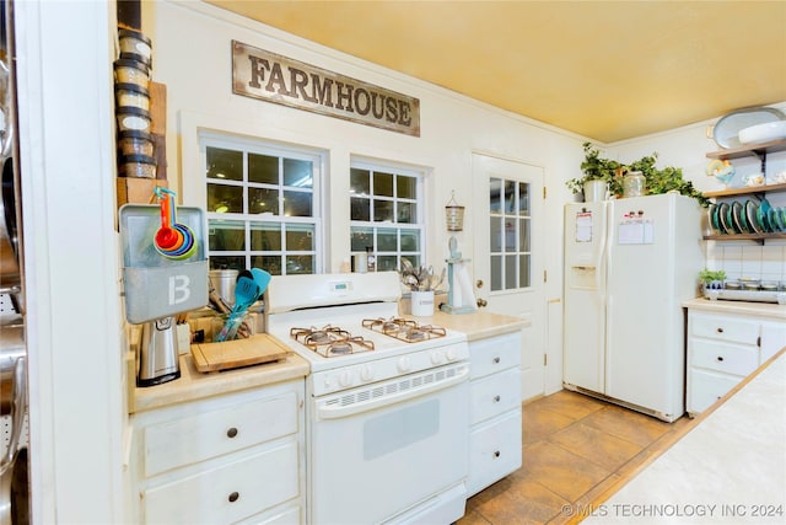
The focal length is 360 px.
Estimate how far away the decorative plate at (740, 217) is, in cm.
278.5
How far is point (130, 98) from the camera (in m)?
1.009
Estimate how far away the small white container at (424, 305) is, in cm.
220.1
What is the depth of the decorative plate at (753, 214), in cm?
273.7
